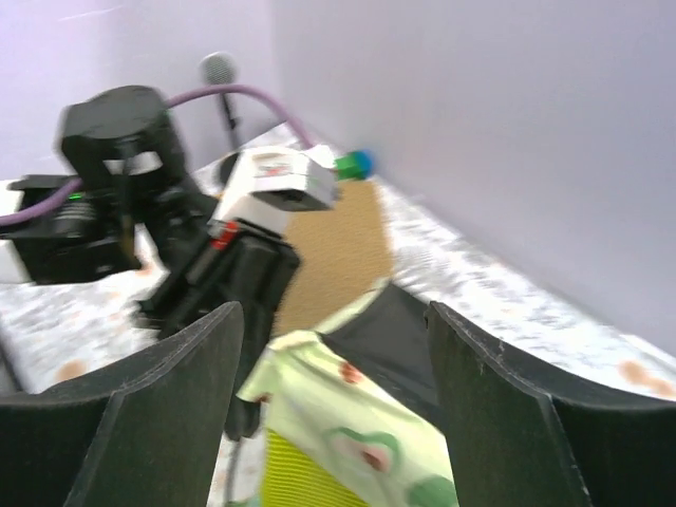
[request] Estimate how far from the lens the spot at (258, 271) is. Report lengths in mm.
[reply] Its depth is about 262 mm.
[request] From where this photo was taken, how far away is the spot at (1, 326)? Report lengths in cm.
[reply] 68.1 cm from the camera.
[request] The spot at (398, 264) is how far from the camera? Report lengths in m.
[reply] 0.741 m.
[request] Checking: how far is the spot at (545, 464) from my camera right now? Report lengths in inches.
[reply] Estimated at 2.6 in.
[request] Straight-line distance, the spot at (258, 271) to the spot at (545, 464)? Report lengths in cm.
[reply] It comes to 21.5 cm.
